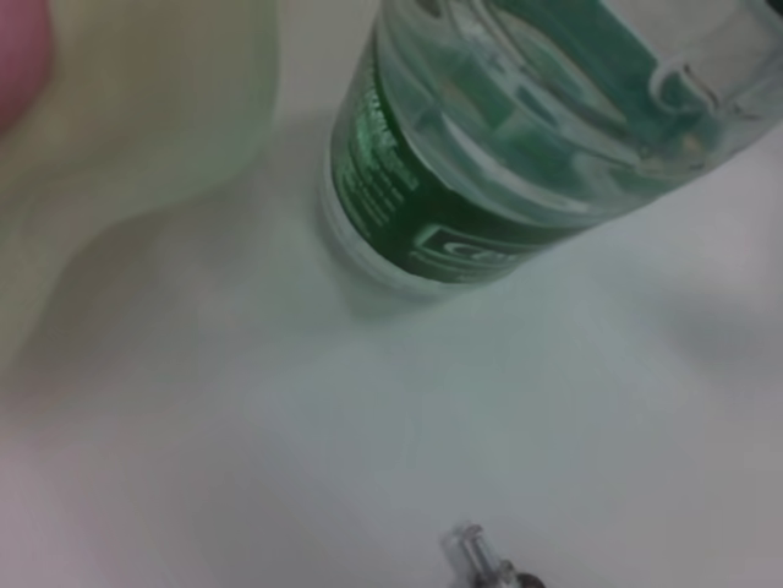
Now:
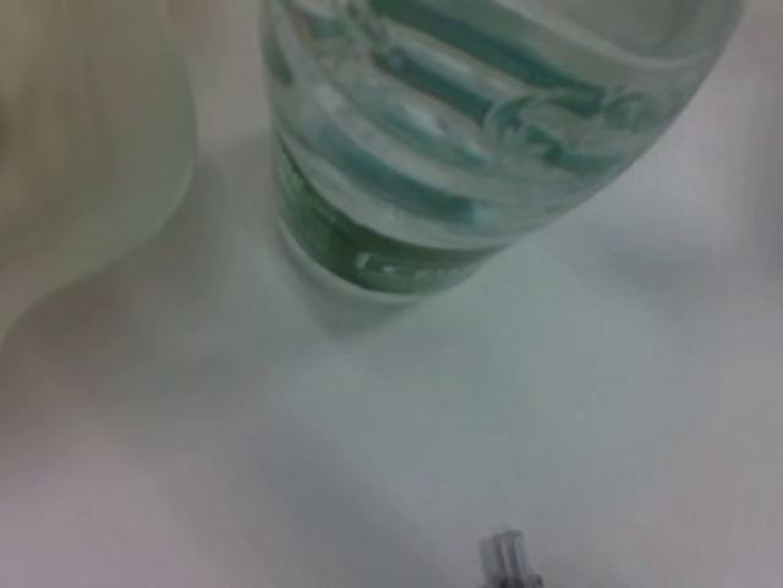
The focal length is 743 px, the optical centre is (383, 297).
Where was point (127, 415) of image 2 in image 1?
[144, 370]
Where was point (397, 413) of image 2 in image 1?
[409, 405]
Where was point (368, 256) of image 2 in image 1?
[436, 230]
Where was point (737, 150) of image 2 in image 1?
[753, 202]
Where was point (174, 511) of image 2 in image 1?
[177, 472]
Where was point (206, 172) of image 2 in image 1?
[254, 143]
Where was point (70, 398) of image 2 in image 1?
[88, 345]
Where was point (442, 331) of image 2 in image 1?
[462, 331]
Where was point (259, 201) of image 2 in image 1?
[302, 179]
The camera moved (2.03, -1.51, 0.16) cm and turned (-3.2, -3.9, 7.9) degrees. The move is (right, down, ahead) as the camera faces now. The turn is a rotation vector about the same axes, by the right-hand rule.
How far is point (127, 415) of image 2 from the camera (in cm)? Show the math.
Match in image 1: (144, 370)
Lens distortion: small
Without the rotation = (144, 370) rotated by (3.2, 3.9, -7.9) degrees = (209, 355)
Shift in x = 209 − 127 = 82 px
Pixels from centre = 209 − 383 = -174 px
Depth = (focal length × move right − pixels from centre × move ahead) ÷ shift = (743 × 2.03 − (-174) × 0.16) ÷ 82 = (1508.29 − (-27.84)) ÷ 82 = 1536.13 ÷ 82 = 18.7 cm
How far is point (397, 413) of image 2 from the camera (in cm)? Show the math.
Match in image 1: (409, 405)
Lens distortion: small
Without the rotation = (409, 405) rotated by (3.2, 3.9, -7.9) degrees = (471, 355)
Shift in x = 471 − 397 = 74 px
Pixels from centre = 471 − 383 = 88 px
Depth = (focal length × move right − pixels from centre × move ahead) ÷ shift = (743 × 2.03 − 88 × 0.16) ÷ 74 = (1508.29 − 14.08) ÷ 74 = 1494.21 ÷ 74 = 20.2 cm
